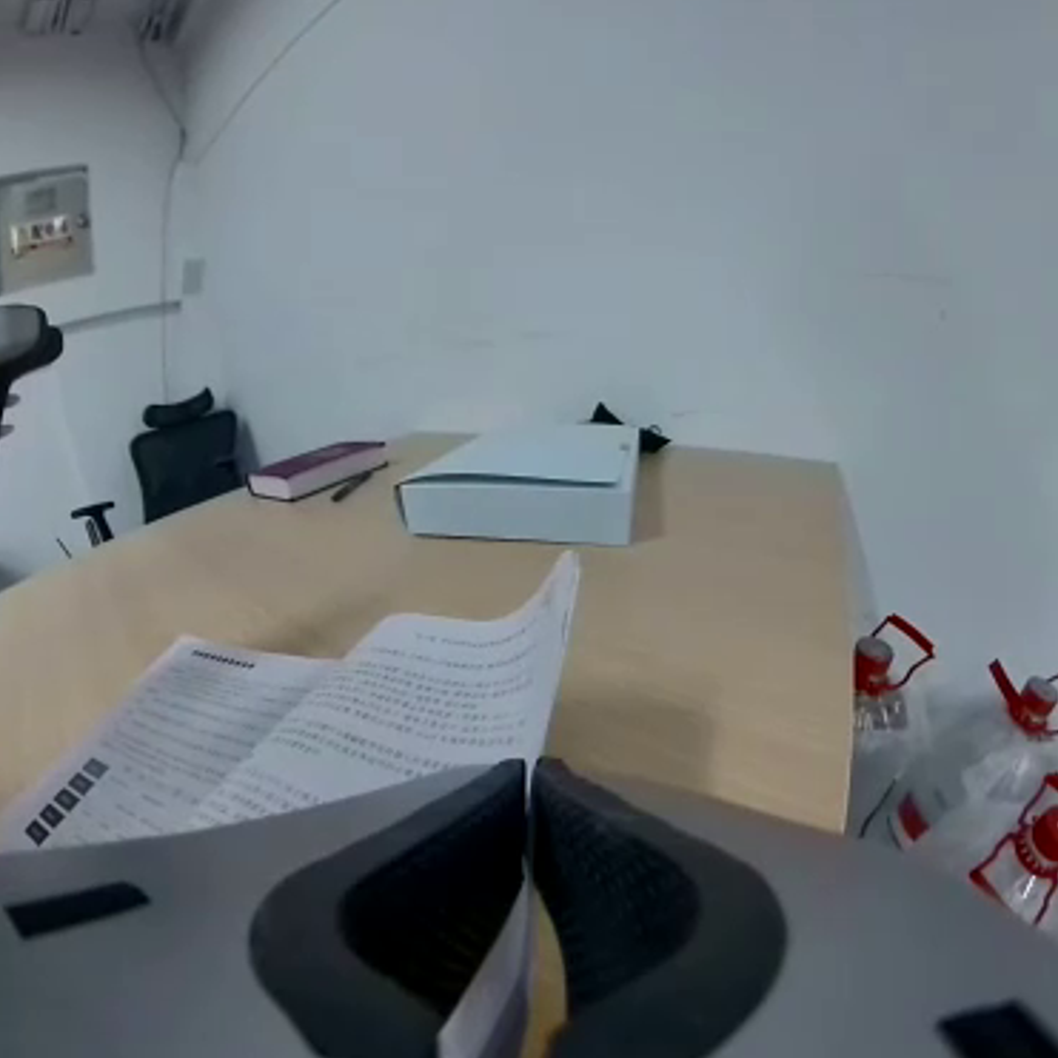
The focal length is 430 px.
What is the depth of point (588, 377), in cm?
79.8
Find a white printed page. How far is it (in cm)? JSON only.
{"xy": [201, 711], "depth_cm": 21.5}
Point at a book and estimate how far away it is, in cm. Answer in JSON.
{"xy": [306, 474], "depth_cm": 64.7}
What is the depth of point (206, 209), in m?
1.293
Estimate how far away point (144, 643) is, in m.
0.299
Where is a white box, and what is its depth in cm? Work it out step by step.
Location: (534, 483)
Opposite edges: (397, 484), (634, 484)
Apparent size = 634 − 397 = 237 px
Real size ≈ 23.8 cm
Distance = focal length × real size ÷ apparent size = 430 × 23.8 ÷ 237 = 43.2 cm
